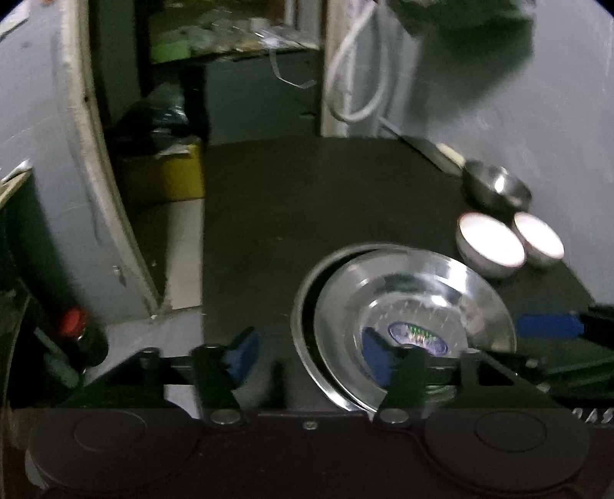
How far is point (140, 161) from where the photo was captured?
4.479 ft

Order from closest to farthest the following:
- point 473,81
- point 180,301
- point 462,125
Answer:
point 473,81 → point 462,125 → point 180,301

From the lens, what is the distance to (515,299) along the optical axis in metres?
0.25

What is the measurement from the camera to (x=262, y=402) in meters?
0.18

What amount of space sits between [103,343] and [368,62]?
1371 mm

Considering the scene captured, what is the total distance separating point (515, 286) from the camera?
0.27 meters

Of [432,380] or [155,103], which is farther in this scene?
[155,103]

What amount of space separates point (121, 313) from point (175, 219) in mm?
707

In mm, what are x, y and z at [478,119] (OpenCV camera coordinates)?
(313, -270, 425)

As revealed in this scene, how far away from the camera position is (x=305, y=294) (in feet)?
0.69

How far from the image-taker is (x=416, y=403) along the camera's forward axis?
0.202ft

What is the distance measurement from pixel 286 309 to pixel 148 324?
1.08m

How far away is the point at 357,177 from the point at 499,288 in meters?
0.26

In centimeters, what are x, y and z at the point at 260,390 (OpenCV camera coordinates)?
(-3.6, 8.9, 18.4)

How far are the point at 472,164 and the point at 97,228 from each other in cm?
101.9

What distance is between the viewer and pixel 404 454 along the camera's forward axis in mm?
45

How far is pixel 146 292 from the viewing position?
0.99 meters

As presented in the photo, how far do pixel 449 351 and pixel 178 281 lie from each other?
49.27 inches

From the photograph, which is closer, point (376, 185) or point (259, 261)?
point (259, 261)

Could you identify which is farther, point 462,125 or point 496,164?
point 462,125

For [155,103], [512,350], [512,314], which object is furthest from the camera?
[155,103]

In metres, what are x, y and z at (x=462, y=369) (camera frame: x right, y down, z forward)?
(0.047, 0.033, 0.076)

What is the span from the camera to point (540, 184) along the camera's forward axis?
1.094ft
